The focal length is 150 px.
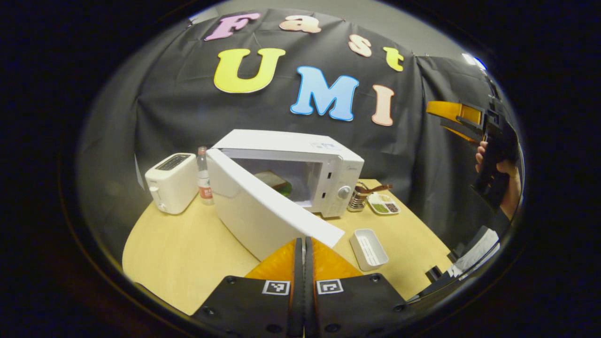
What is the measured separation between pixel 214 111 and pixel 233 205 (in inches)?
23.43

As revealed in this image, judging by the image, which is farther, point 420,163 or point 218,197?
point 420,163

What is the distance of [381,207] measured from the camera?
2.093 ft

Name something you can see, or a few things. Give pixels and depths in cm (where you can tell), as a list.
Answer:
- wooden table (178, 254)
- small divided dish (384, 204): 66.0 cm
- white toaster (171, 183)
- white rectangular tray (369, 242): 41.4 cm
- wire holder (359, 199)
- white microwave (328, 162): 44.3 cm

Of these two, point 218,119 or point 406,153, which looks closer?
point 218,119

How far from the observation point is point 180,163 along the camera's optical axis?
1.357ft

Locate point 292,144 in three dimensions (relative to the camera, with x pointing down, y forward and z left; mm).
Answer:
(-98, 459, 26)

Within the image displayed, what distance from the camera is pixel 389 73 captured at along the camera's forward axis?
668 mm

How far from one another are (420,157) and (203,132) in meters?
1.40

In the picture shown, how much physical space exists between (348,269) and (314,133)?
0.79m

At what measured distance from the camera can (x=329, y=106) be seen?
0.74 m

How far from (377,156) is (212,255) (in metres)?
1.04

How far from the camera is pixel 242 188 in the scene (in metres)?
0.20

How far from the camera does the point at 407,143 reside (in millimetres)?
893

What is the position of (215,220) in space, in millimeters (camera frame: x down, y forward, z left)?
(188, 427, 289)

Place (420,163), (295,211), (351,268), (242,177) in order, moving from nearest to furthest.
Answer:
(351,268), (295,211), (242,177), (420,163)

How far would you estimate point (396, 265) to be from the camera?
0.32 m

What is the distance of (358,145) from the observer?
0.87 metres
